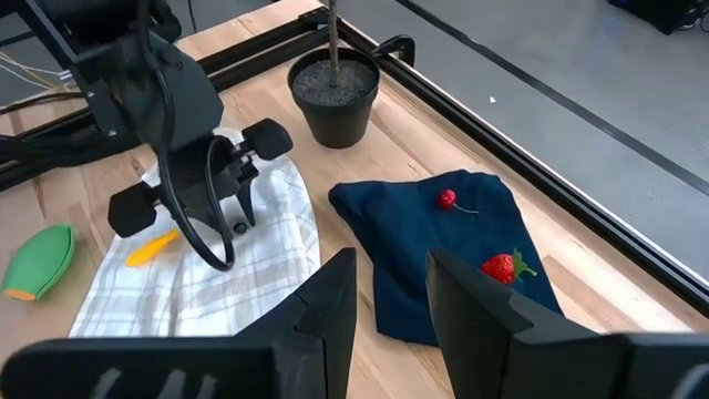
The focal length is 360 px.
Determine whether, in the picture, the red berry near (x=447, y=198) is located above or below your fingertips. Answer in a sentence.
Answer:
The red berry near (x=447, y=198) appears above the fingertips in the picture.
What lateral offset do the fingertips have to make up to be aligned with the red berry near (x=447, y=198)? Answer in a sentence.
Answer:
Compared with the fingertips, the red berry near (x=447, y=198) sits off to the side by 97 millimeters to the right.
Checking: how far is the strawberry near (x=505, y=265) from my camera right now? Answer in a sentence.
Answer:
From the viewpoint of this photo, the strawberry near (x=505, y=265) is 390 millimeters away.
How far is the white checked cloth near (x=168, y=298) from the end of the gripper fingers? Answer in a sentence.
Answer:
The distance from the fingertips to the white checked cloth near (x=168, y=298) is 367 millimeters.
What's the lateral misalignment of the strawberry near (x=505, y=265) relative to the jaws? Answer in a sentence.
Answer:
Relative to the jaws, the side-to-side position of the strawberry near (x=505, y=265) is 146 millimeters to the right.
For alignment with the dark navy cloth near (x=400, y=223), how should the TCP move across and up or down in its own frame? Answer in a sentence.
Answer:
The in-plane displacement from the gripper axis to the dark navy cloth near (x=400, y=223) amounts to 34 millimeters to the right and 116 millimeters down.
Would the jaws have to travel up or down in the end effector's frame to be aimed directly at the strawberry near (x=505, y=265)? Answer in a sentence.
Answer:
In the gripper's own frame, the vertical direction toward the strawberry near (x=505, y=265) is down.
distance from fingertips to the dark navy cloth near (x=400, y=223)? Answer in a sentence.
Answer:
Measured from the fingertips, the dark navy cloth near (x=400, y=223) is 311 millimeters away.
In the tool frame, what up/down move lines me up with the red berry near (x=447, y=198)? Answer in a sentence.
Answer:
The up/down offset of the red berry near (x=447, y=198) from the tool axis, in gripper coordinates, is 103 millimeters down.
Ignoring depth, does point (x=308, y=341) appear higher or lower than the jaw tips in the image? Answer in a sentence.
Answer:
Point (x=308, y=341) is lower in the image.
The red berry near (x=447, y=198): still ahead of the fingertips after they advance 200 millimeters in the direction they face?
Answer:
Yes.
